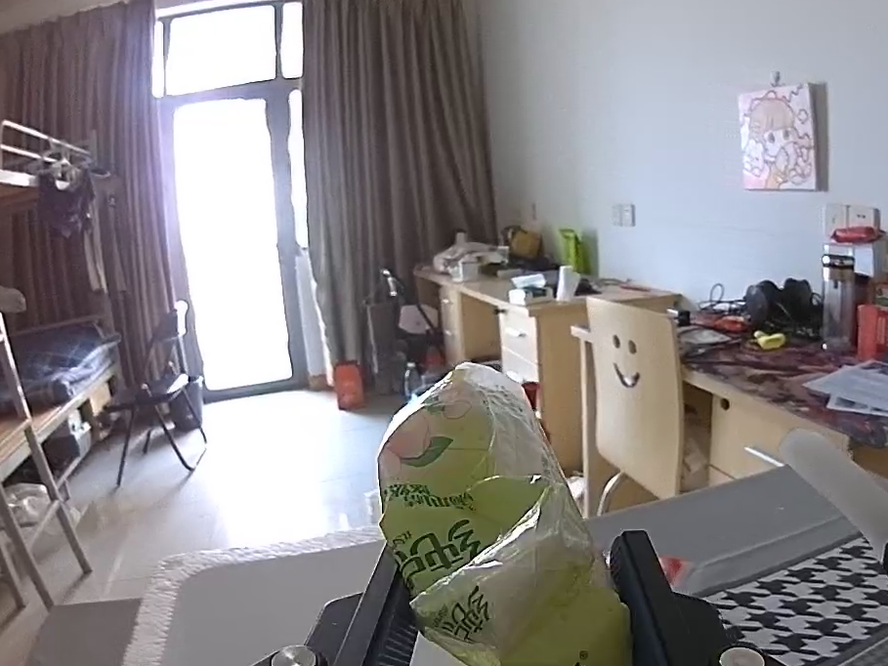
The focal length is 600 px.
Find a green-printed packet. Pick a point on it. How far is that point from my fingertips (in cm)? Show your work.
Where the fingertips would meet: at (514, 550), depth ≈ 13.1 cm
Green-printed packet: at (481, 520), depth ≈ 10.2 cm
Ahead = object depth − fingertip depth = 10.2 − 13.1 = -2.9 cm
Right of the fingertips ≈ -0.6 cm
Down from the fingertips ≈ -1.3 cm
Distance = √(ahead² + right² + down²) = √((-2.9)² + (-0.6)² + (-1.3)²) = 3.2 cm
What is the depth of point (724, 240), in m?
1.77
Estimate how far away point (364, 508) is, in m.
2.23
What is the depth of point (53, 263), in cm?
281.5
